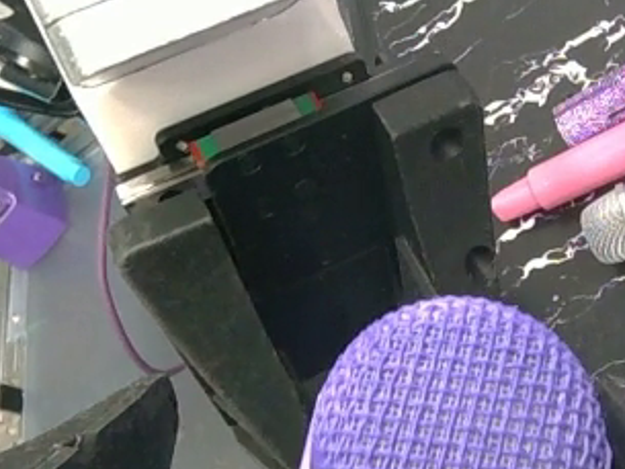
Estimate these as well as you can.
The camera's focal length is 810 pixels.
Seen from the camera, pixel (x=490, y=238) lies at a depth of 19 centimetres.
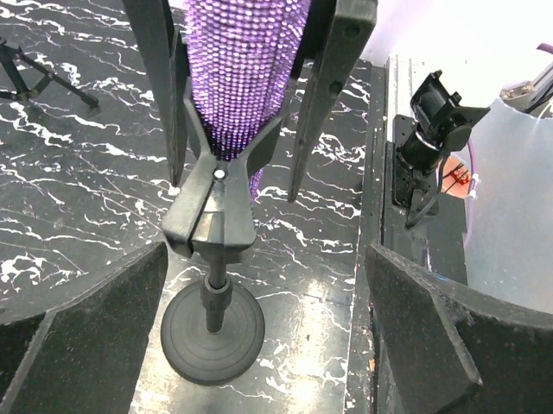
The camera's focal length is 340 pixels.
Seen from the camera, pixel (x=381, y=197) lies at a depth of 51 centimetres.
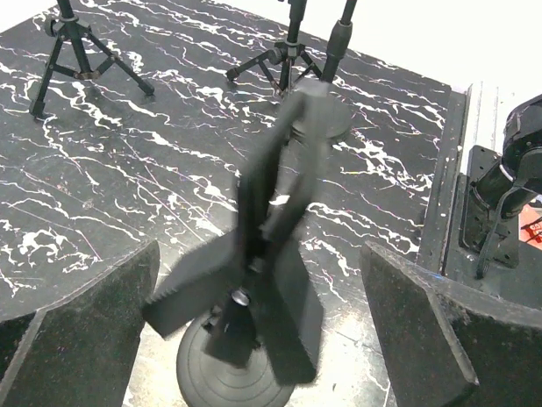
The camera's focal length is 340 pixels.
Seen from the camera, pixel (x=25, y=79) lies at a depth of 48 centimetres.
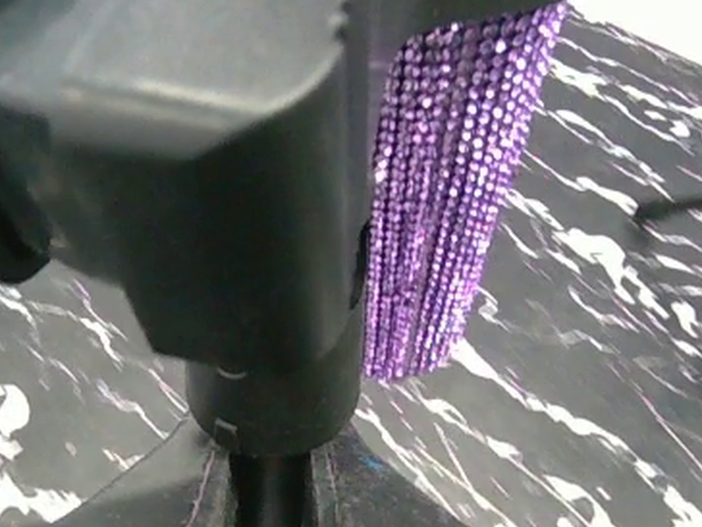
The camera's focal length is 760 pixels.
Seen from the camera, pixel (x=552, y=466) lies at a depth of 37 centimetres.
